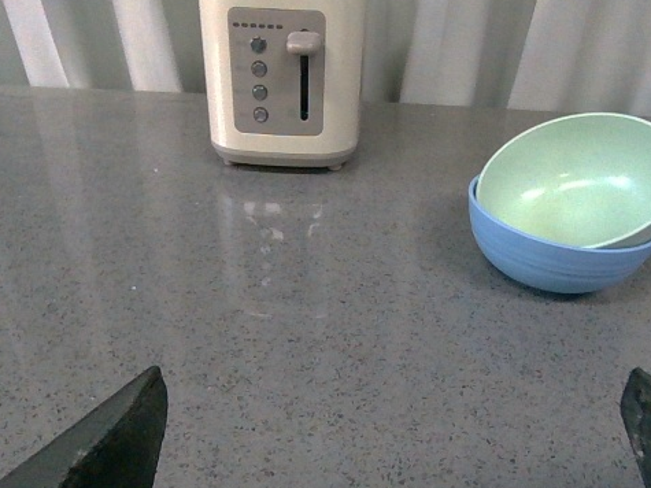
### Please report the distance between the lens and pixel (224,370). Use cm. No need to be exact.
approx. 31 cm

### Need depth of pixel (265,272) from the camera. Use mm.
approx. 405 mm

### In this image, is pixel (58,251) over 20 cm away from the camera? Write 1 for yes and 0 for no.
1

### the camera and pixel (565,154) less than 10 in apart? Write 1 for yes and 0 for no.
0

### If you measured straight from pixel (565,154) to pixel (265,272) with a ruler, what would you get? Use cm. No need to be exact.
approx. 25 cm

